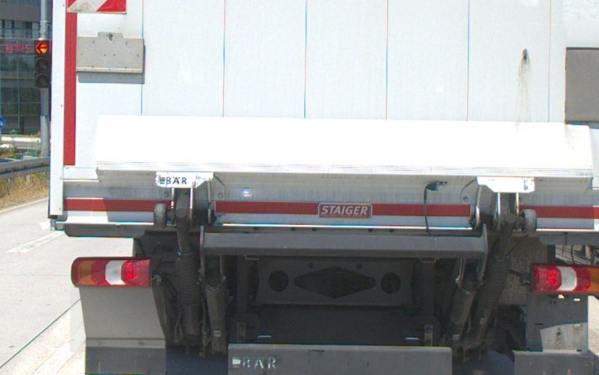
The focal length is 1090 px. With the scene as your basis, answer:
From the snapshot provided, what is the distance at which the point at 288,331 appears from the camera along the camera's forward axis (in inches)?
204

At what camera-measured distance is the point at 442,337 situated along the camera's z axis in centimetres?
502

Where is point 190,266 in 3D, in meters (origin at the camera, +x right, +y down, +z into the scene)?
(-0.69, 0.48, 6.93)

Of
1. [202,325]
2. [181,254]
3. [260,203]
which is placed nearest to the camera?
[260,203]

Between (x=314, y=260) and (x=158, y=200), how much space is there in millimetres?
853

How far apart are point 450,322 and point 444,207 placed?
0.75 metres

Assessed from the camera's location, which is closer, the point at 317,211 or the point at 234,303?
the point at 317,211

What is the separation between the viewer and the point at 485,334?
16.7 feet

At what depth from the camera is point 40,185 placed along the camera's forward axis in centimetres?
2375

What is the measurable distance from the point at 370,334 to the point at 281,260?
0.54 m

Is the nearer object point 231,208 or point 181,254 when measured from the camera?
point 231,208

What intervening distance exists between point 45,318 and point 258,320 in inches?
157

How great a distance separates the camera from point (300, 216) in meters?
4.68

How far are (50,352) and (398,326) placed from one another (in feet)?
9.64

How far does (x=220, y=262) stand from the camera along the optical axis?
682cm

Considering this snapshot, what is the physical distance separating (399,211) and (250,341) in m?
1.01

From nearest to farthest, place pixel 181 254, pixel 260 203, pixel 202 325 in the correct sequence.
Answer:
pixel 260 203
pixel 202 325
pixel 181 254

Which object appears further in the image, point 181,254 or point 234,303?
point 181,254

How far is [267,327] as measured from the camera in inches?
198

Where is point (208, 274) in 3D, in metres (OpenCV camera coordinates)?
(-0.58, 0.52, 6.90)

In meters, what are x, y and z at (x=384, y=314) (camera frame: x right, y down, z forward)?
(0.41, 0.58, 5.24)

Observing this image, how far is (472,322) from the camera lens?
4.98 metres

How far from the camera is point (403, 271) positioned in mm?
6309
